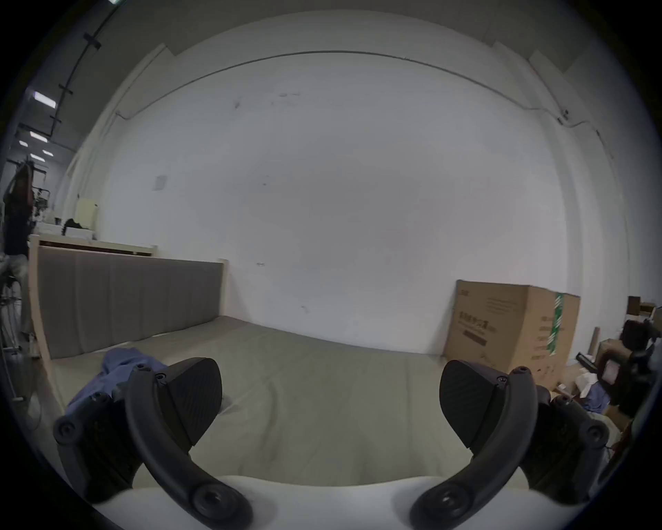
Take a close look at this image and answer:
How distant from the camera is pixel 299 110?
1.226m

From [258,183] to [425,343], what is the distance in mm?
1536

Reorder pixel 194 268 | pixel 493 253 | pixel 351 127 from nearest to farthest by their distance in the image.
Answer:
pixel 194 268 < pixel 493 253 < pixel 351 127

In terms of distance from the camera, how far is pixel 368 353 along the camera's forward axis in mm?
1003

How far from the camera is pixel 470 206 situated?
42.04 inches

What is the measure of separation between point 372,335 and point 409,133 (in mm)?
1402

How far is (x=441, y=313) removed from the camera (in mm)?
1076

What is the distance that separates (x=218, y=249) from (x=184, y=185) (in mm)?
760

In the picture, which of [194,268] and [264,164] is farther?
[264,164]

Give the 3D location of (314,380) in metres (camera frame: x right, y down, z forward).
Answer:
(-0.062, 0.431, 0.653)

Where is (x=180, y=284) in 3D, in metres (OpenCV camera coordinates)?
(-0.756, 0.092, 0.788)

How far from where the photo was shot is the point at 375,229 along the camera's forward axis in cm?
113.8

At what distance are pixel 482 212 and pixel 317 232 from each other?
1.144 m

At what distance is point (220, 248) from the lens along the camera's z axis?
1.240 meters

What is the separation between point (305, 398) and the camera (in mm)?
537

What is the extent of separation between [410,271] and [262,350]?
91.6cm

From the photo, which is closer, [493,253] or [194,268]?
[194,268]

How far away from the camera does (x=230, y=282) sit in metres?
1.224

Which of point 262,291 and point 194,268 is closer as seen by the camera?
point 194,268

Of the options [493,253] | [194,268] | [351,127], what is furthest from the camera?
[351,127]

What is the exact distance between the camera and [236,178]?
4.103 feet

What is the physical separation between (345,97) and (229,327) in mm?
1866

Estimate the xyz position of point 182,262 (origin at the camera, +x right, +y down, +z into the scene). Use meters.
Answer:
(-0.753, -0.015, 0.807)
